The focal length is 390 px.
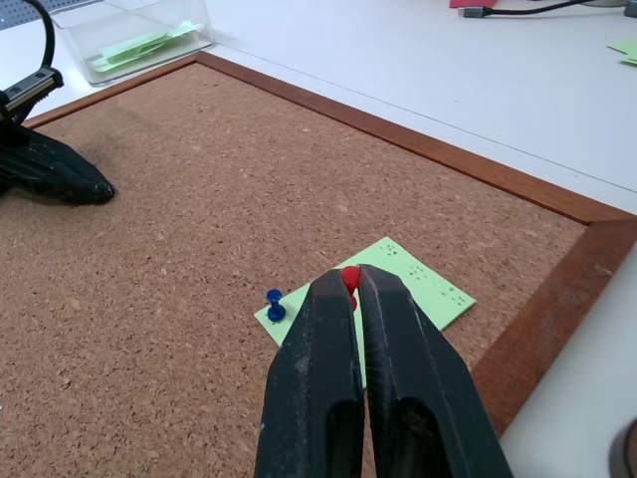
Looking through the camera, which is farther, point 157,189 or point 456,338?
point 157,189

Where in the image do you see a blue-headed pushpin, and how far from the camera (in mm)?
(276, 304), 152 mm

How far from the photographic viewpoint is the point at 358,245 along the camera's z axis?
0.183m

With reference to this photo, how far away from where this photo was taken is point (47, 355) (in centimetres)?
15.9

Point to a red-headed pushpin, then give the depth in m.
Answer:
(349, 275), 0.094 m

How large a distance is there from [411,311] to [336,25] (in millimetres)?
434

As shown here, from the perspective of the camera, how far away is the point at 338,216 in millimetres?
199

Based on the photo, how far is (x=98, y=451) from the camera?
0.426 feet

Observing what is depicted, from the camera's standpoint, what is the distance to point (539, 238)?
17.4 cm

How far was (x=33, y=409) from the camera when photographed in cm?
14.3

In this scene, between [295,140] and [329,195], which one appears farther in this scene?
[295,140]

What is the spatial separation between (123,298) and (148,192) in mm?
79

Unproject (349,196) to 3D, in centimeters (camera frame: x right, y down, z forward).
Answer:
(2.0, -2.3, 20.9)

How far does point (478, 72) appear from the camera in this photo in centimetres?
31.6

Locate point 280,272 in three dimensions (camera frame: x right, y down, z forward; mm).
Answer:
(-14, 15, 177)

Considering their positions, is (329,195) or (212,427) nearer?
(212,427)

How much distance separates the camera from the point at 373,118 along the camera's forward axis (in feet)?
0.860

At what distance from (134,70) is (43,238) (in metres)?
0.264

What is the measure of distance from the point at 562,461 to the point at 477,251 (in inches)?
3.26
